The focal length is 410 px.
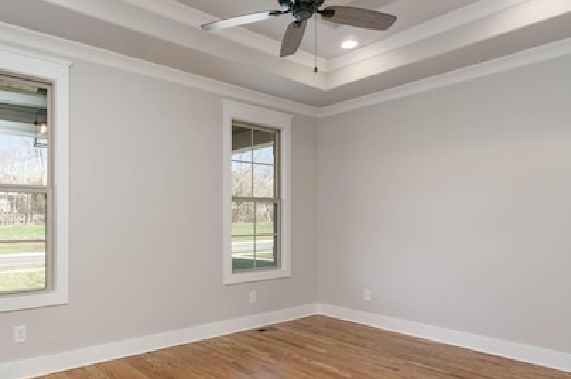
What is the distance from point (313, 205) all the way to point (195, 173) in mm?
1865

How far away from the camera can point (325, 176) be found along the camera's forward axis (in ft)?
18.0

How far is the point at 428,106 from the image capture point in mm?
4615

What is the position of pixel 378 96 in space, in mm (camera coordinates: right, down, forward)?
(1037, -1043, 5013)

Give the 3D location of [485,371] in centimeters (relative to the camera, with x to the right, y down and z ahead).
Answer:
(165, 152, 347)

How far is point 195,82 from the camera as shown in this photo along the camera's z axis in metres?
4.22

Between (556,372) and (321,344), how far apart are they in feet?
6.35

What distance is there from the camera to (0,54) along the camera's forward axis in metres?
2.97

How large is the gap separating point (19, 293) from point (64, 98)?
1.62 metres

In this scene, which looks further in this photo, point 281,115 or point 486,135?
point 281,115

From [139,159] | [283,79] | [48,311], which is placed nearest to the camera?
[48,311]

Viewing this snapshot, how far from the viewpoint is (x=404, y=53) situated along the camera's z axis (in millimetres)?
4173

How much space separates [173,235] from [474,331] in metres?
3.08

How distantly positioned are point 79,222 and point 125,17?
5.46 feet

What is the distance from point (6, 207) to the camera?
300 centimetres

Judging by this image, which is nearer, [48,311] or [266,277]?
[48,311]

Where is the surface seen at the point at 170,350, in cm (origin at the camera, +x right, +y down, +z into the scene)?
(-111, 154, 368)

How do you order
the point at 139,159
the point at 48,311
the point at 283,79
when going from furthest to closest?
the point at 283,79 > the point at 139,159 > the point at 48,311

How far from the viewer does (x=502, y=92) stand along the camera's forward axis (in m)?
4.12

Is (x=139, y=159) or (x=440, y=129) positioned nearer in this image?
(x=139, y=159)

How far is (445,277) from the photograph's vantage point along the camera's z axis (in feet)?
14.2

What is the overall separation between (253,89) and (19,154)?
98.5 inches

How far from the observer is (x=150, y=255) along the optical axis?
3735 millimetres
